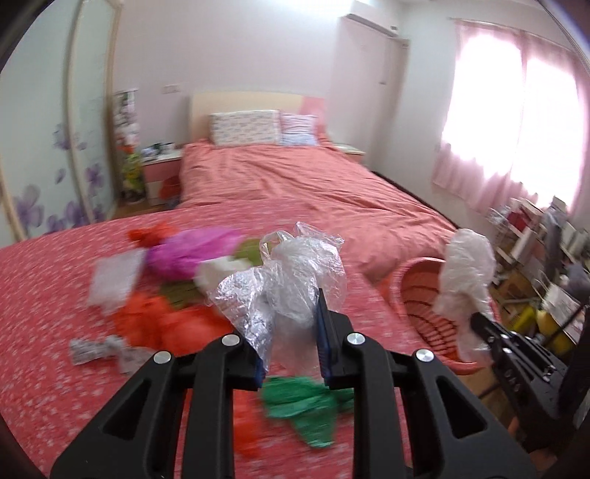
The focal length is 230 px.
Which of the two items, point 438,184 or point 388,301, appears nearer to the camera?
point 388,301

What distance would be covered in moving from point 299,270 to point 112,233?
481mm

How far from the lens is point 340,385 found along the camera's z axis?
0.219ft

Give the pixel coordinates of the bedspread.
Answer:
(44, 294)

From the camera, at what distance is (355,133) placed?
2769mm

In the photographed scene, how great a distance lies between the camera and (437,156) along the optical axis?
85.65 inches

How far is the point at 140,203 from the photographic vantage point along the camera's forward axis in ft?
6.382

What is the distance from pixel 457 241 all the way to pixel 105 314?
0.458 meters

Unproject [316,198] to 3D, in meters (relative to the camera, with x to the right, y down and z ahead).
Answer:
(0.125, -0.229, 1.221)

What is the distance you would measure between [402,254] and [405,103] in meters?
2.722

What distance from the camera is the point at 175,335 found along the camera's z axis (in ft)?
0.602

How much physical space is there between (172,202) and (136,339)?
73.84 inches

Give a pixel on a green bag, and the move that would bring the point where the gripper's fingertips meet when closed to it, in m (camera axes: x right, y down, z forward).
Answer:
[306,405], offset (0.013, 0.127, 0.049)

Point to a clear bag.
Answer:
(298,272)

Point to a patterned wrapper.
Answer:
[92, 349]

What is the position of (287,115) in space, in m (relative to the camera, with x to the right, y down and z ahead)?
(-0.068, -1.317, 2.142)

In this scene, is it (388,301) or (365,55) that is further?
(365,55)

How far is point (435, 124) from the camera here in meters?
2.126

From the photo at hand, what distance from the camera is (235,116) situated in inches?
74.54

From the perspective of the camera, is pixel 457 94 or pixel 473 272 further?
pixel 457 94

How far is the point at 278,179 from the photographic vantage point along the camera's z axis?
1.403m
